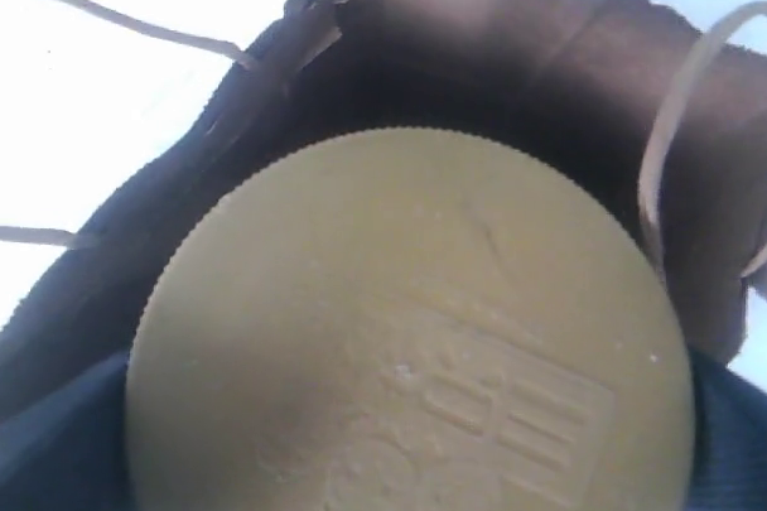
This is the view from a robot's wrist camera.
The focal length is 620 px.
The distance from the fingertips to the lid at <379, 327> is 3 cm.
